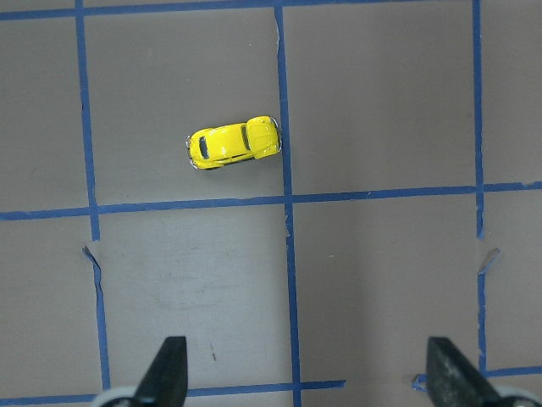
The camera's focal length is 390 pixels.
**Set the gripper width for the yellow beetle car: how wide is it, in centimeters?**
4.3

**How far away from the viewer does the yellow beetle car sit, in centimeters?**
45.4

**Length of the yellow beetle car, in centimeters?**
11.3

